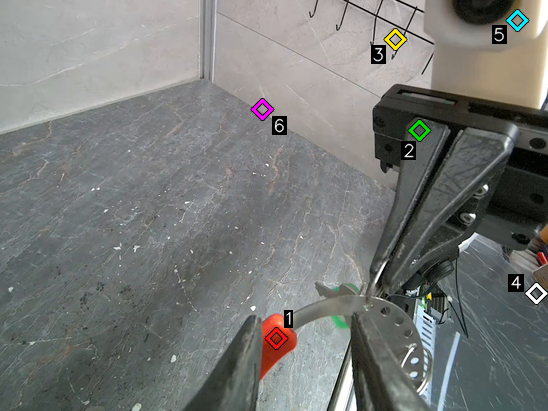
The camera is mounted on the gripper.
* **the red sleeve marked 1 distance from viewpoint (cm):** 11
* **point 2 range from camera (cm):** 12
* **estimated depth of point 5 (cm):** 6
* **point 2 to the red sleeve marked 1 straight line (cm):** 11
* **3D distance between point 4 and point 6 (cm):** 87
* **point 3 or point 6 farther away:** point 6
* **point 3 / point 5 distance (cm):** 59
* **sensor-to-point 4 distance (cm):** 51
